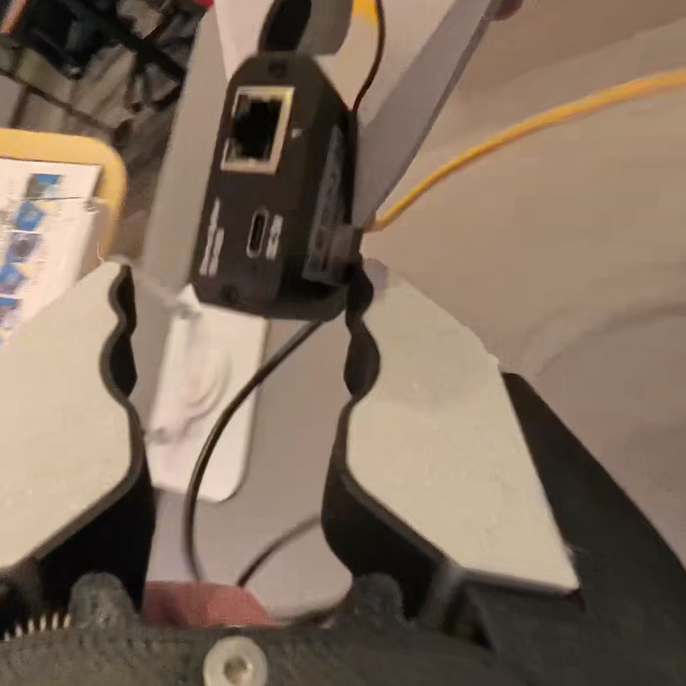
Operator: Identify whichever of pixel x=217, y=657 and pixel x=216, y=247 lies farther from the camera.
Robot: pixel x=216, y=247
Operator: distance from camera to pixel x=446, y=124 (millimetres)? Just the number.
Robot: 405
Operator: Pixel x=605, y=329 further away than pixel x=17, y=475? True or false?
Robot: true
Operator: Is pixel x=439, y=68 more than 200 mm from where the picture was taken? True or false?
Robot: false
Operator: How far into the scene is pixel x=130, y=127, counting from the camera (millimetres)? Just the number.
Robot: 3033
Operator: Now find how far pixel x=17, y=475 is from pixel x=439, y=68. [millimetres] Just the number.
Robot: 109
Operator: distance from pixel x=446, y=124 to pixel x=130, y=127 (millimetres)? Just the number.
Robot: 3236
